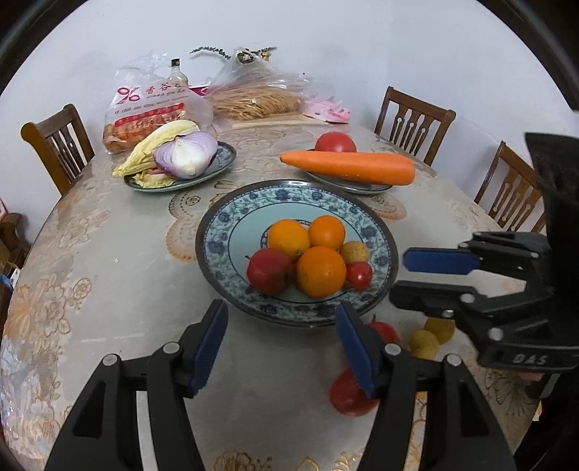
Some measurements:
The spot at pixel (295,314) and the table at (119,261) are 17.1 centimeters apart.
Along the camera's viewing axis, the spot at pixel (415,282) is 11.1 centimeters out.
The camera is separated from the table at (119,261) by 17.3 centimeters.
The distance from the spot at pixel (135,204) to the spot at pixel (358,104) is 143.1 centimeters.
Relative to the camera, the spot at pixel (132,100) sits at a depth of 34.7 centimeters.
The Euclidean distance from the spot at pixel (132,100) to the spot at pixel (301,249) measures 53.6 centimeters.
